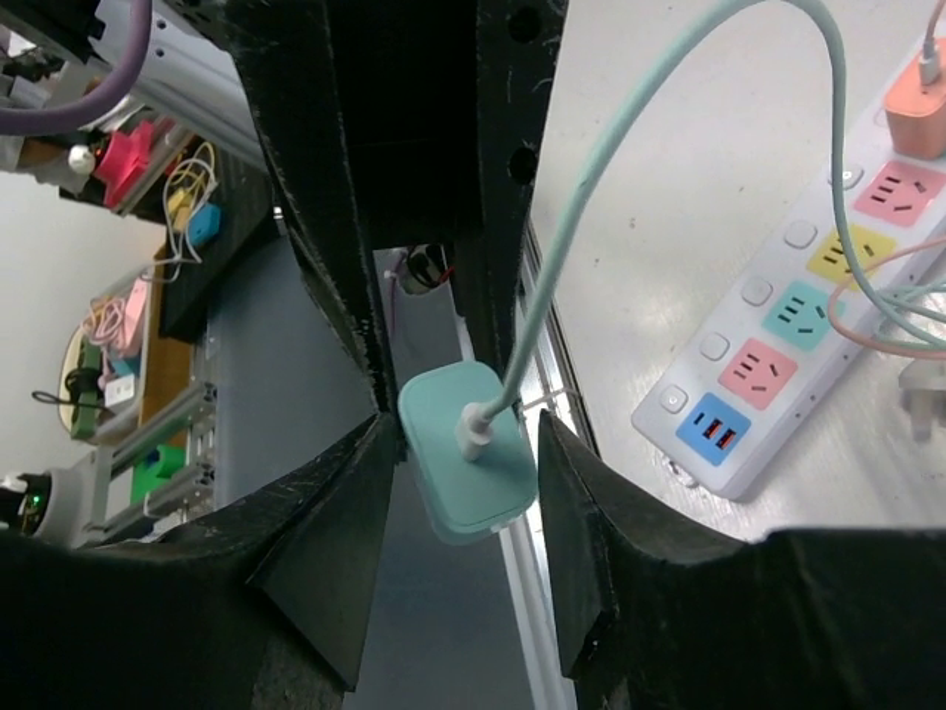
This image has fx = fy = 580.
1. To keep the power strip from colliding with the plug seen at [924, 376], which sideways direction in the image should it not be moved, left or right?
Right.
2. If you packed items into a bag while scanning the picture left to right, would the power strip go in after the plug?
No.
